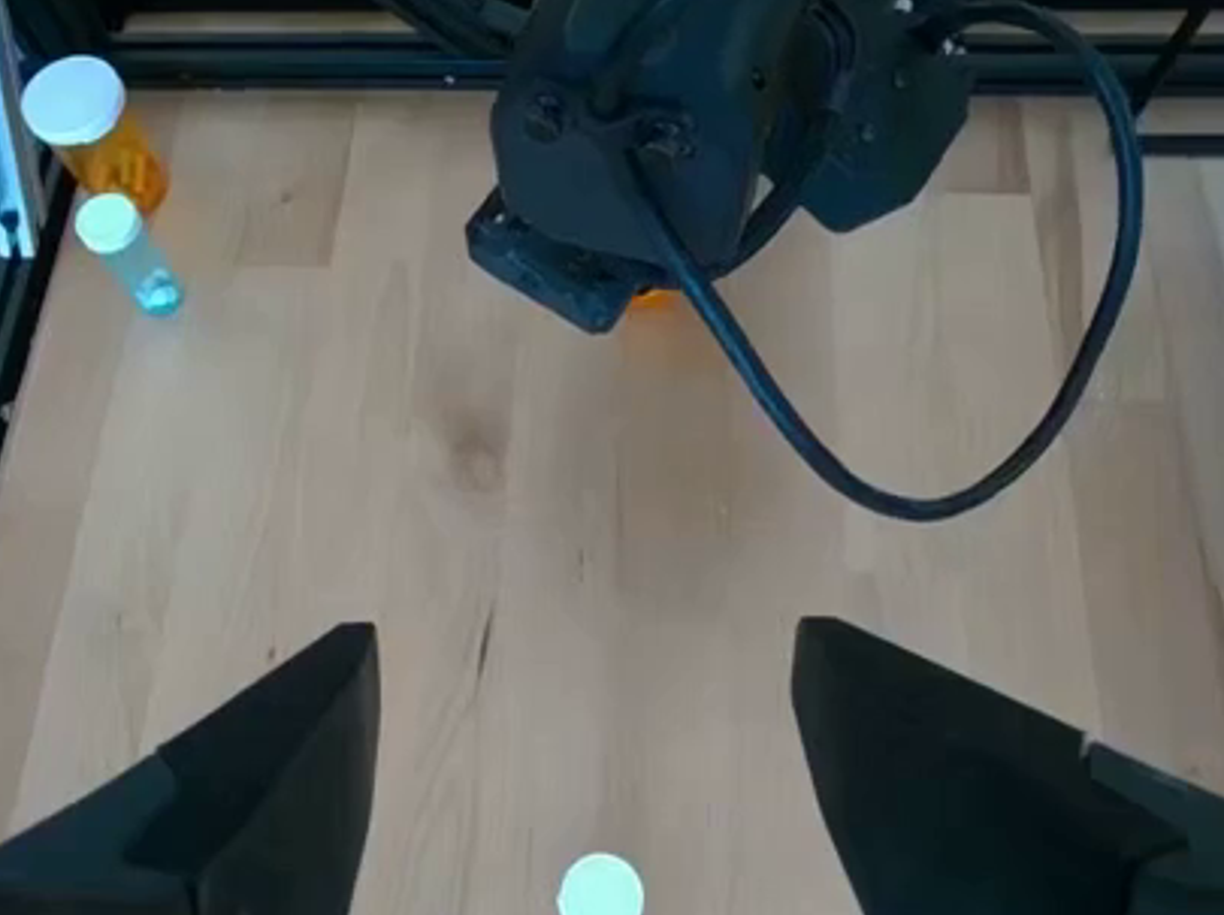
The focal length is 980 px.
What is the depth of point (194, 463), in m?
0.443
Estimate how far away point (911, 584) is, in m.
0.395
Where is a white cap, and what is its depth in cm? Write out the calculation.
Position in the image: (77, 95)
Edge pixels: (37, 137), (108, 66)
Size in pixels = √((108 - 37)² + (137 - 66)²) = 100 px
Real size ≈ 4.5 cm
Distance = focal length × real size / size in pixels = 980 × 4.5 / 100 = 44.1 cm
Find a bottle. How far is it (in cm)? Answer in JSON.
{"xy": [110, 234], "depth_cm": 41.5}
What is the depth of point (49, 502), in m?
0.443
